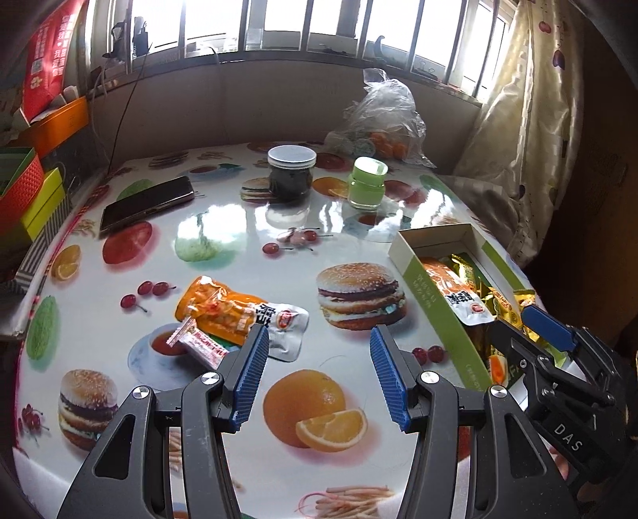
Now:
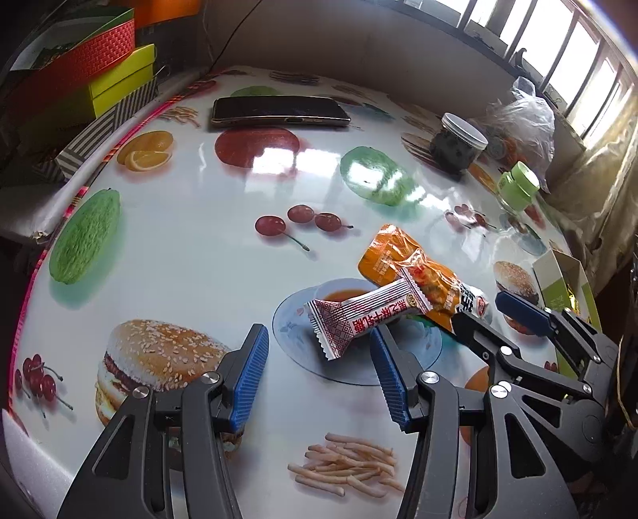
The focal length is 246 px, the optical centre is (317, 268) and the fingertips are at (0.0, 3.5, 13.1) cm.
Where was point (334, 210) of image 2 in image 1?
[167, 277]
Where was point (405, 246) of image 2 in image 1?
[208, 290]
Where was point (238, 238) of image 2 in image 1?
[111, 313]
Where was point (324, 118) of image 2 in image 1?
[172, 200]
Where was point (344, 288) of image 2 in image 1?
[164, 331]
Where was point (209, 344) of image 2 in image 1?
[101, 377]
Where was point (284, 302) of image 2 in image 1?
[133, 347]
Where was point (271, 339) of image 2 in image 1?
[127, 369]
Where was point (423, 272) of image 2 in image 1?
[218, 306]
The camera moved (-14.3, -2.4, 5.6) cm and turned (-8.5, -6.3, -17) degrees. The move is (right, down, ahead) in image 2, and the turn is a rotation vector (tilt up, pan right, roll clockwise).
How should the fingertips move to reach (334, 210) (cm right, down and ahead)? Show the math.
Same point in image 1: (167, 277)
Lens distortion: too large to triangulate
Depth ≈ 18.5 cm
Right of the camera = (x − centre x) × depth ÷ focal length = (334 − 317) × 18.5 ÷ 246 = 1.3 cm
Down from the camera = (y − centre y) × depth ÷ focal length = (210 − 268) × 18.5 ÷ 246 = -4.4 cm
From the fingertips = (right, down, depth) − fingertips = (1.3, -4.4, 18.5) − (0.0, 3.5, 13.1) = (1.3, -7.9, 5.4) cm
Between the fingers? no
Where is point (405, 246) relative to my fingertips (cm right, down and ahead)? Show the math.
Same point in image 1: (208, 290)
Lens distortion: too large to triangulate
Depth ≈ 17.4 cm
Right of the camera ≈ 6.5 cm
Down from the camera ≈ -1.6 cm
From the fingertips = (right, down, depth) − fingertips = (6.5, -1.6, 17.4) − (0.0, 3.5, 13.1) = (6.5, -5.1, 4.3) cm
Between the fingers? no
